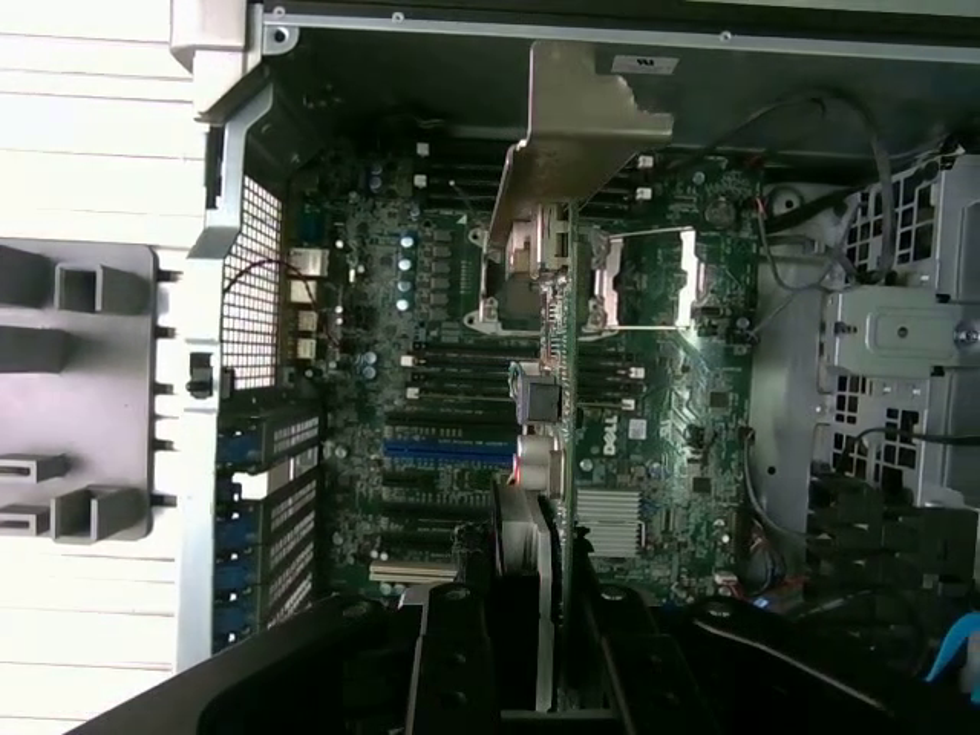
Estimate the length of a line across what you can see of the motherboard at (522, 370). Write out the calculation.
Real size ≈ 30.1 cm
Edge pixels: (296, 368), (749, 373)
Size in the image = √((749 - 296)² + (373 - 368)²) = 453 px
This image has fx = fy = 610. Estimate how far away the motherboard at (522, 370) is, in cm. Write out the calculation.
Depth = focal length · real size / size in the image = 610 · 30.1 / 453 = 40.5 cm
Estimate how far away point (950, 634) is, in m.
0.313
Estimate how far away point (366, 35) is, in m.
0.259
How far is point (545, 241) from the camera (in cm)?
13.2
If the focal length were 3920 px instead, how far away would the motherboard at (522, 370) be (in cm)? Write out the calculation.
Depth = focal length · real size / size in the image = 3920 · 30.1 / 453 = 260.5 cm
